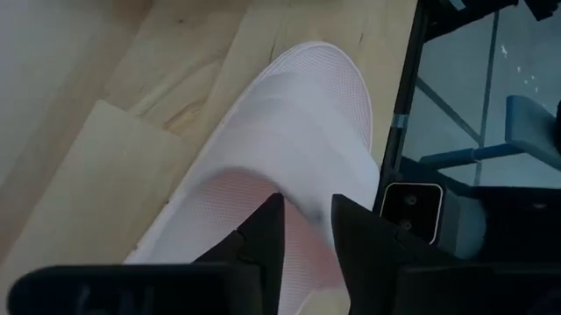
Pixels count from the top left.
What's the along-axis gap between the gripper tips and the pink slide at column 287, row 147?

Around 54 millimetres forward.

